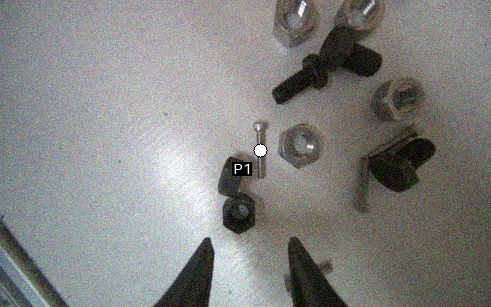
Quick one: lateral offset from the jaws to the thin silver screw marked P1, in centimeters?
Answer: Right: 0.7 cm.
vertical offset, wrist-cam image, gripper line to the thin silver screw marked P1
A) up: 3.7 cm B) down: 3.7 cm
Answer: A
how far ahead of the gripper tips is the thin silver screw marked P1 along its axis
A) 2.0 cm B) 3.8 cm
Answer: B
